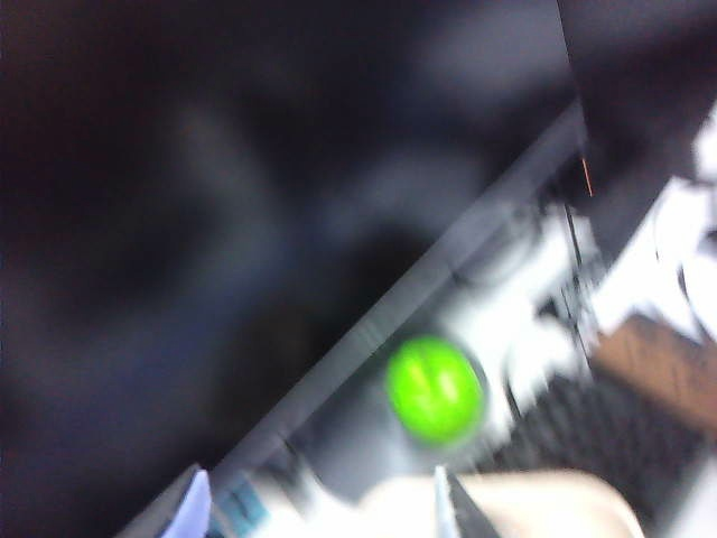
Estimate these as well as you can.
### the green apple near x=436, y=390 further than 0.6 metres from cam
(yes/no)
No.

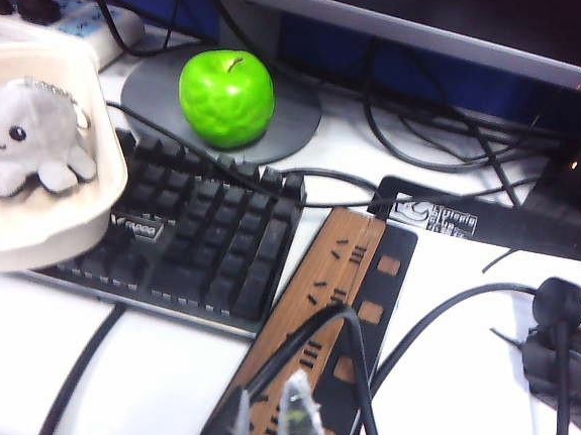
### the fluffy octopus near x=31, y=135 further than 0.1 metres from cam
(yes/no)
Yes.

